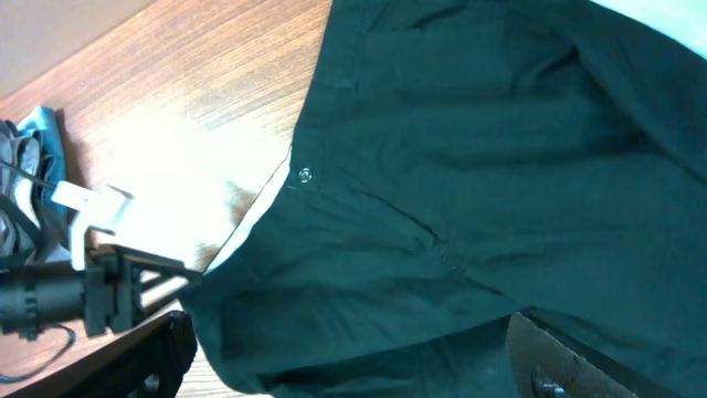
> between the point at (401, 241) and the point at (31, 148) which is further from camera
point at (31, 148)
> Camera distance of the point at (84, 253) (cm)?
31.5
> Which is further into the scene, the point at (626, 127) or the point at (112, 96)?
point at (112, 96)
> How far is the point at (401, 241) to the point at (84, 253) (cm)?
28.7
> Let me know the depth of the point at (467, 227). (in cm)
32.1
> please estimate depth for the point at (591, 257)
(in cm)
28.5
